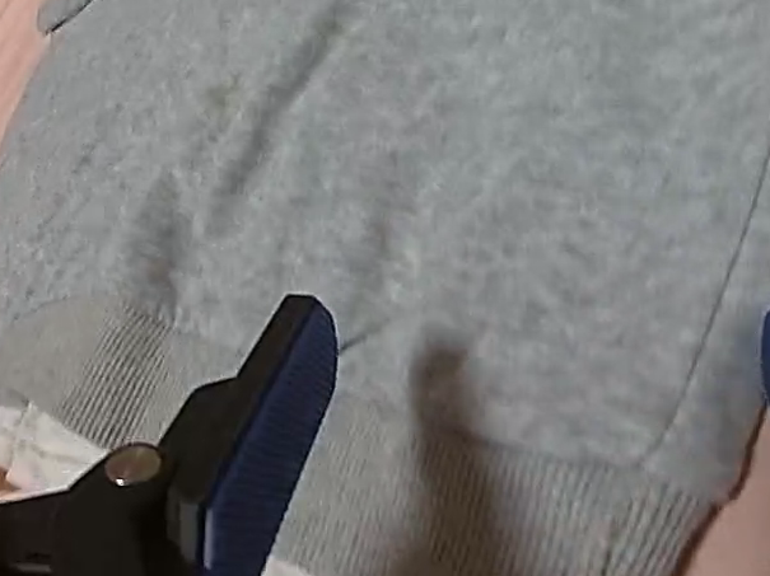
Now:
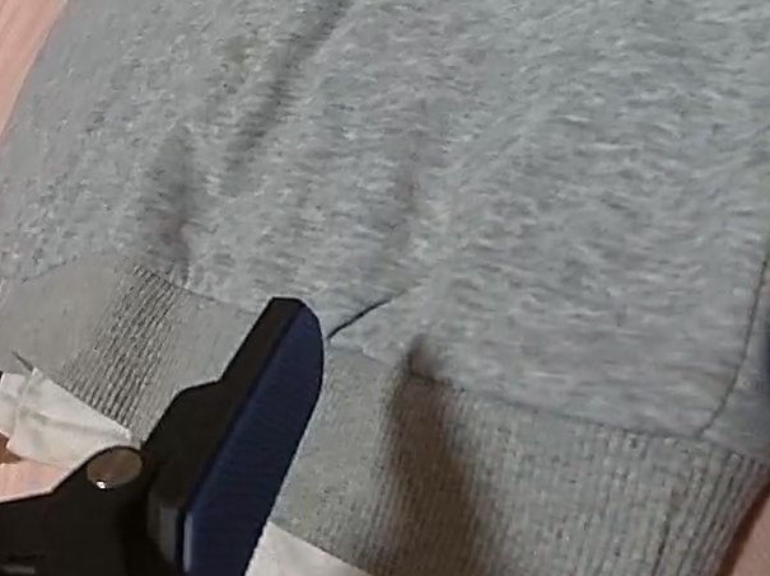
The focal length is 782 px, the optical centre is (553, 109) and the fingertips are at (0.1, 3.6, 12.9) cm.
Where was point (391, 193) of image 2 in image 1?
[365, 240]
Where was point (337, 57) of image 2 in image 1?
[313, 108]
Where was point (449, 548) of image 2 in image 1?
[419, 570]
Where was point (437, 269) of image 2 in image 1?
[409, 310]
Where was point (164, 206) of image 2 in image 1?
[152, 250]
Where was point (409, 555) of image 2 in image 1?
out of view
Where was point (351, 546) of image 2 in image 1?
[334, 568]
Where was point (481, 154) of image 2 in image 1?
[448, 202]
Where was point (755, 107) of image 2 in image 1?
[702, 157]
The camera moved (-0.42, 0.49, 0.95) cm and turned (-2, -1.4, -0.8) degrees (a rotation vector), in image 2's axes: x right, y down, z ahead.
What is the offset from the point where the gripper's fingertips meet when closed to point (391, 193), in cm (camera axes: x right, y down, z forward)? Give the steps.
Match in image 1: (365, 240)
Lens distortion: too large to triangulate
Estimated depth ≈ 16.6 cm
Right of the camera = (x - centre x) * depth / focal length = (391 - 553) * 16.6 / 782 = -3.4 cm
Down from the camera = (y - centre y) * depth / focal length = (193 - 109) * 16.6 / 782 = 1.8 cm
Offset = (right, down, depth) - fingertips = (-3.4, 1.8, 16.6) - (0.1, 3.6, 12.9) = (-3.5, -1.8, 3.7) cm
Between the fingers? no
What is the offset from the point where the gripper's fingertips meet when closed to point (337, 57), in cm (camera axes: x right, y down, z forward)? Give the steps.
Match in image 1: (313, 108)
Lens distortion: small
Corrected for the turn = (313, 108) rotated by (2, 1.4, 0.8) degrees = (334, 78)
Shift in y = 78 - 57 = 21 px
Pixels from centre = 78 - 109 = -31 px
Depth = (focal length * move down - pixels from centre * move ahead) / shift = (782 * 0.49 - (-31) * 0.95) / 21 = (383.18 - (-29.45)) / 21 = 412.63 / 21 = 19.6 cm
Right of the camera = (x - centre x) * depth / focal length = (337 - 553) * 19.6 / 782 = -5.4 cm
Down from the camera = (y - centre y) * depth / focal length = (57 - 109) * 19.6 / 782 = -1.3 cm
Offset = (right, down, depth) - fingertips = (-5.4, -1.3, 19.6) - (0.1, 3.6, 12.9) = (-5.5, -4.9, 6.7) cm
Between the fingers? no
